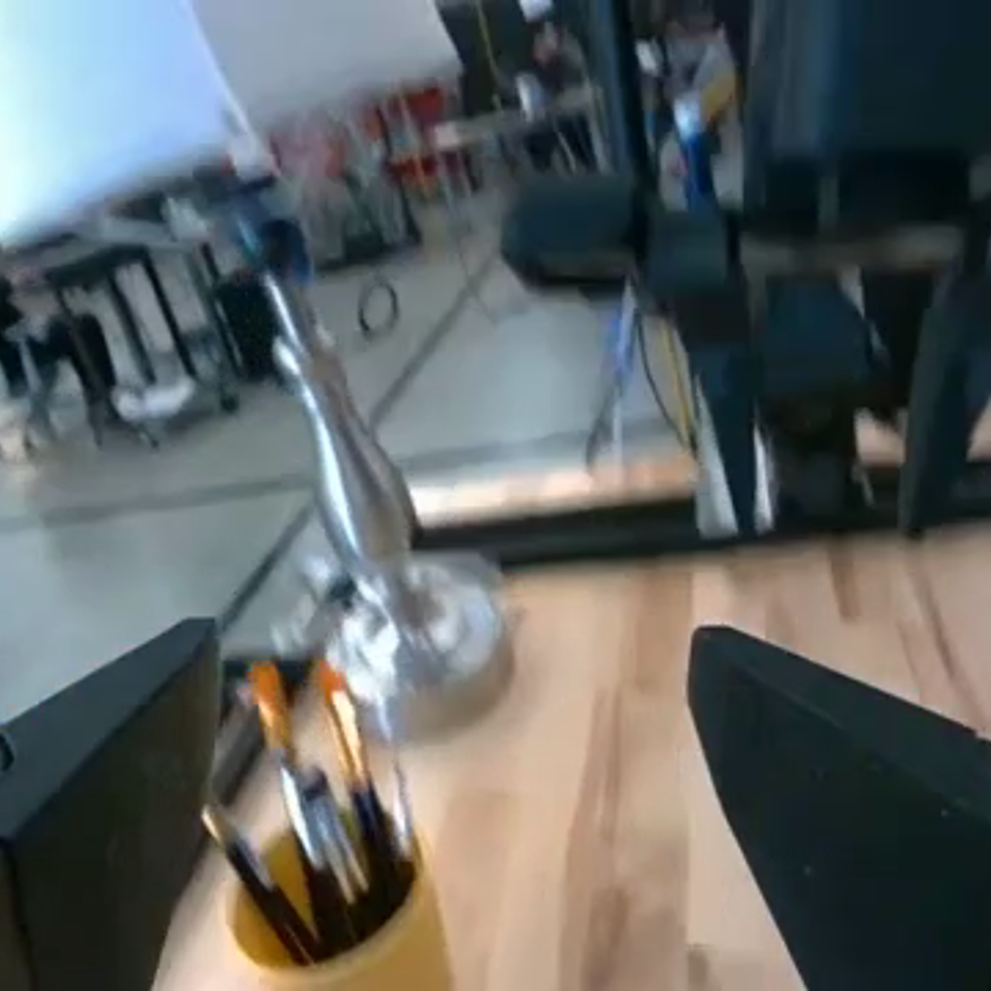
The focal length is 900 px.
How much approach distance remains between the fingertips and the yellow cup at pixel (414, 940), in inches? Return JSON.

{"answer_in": 5.8}

